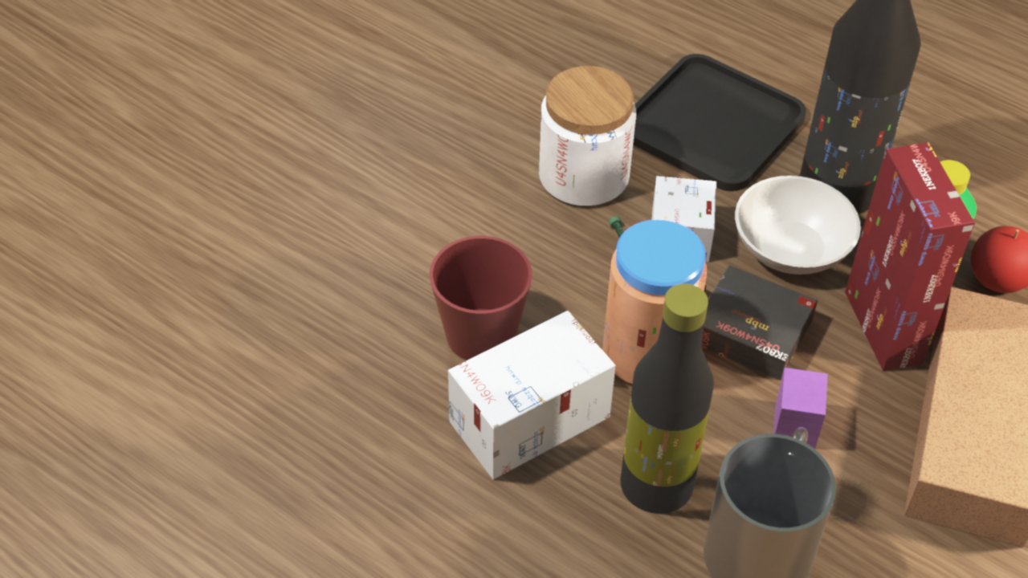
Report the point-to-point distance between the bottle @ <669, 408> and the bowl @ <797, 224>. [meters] 0.37 m
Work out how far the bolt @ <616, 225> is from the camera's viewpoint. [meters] 1.39 m
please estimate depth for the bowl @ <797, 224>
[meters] 1.40 m
